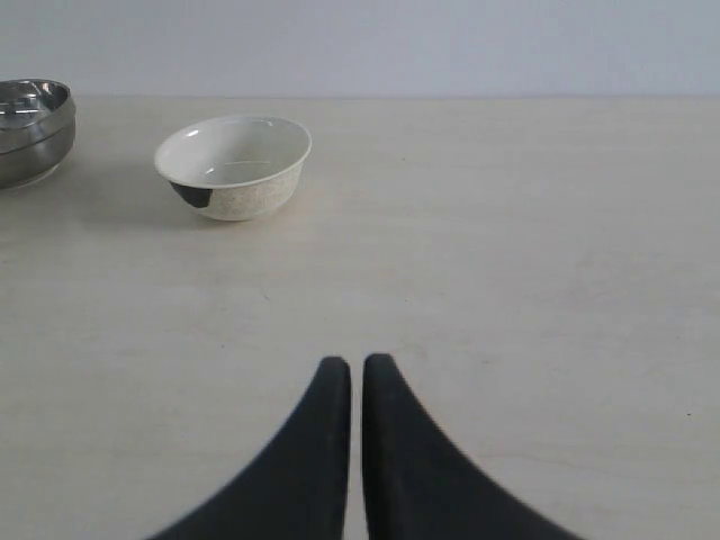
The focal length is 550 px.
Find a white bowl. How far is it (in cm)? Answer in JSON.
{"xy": [233, 168], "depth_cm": 50.2}
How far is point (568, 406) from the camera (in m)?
0.307
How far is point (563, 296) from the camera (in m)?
0.377
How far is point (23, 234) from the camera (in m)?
0.464
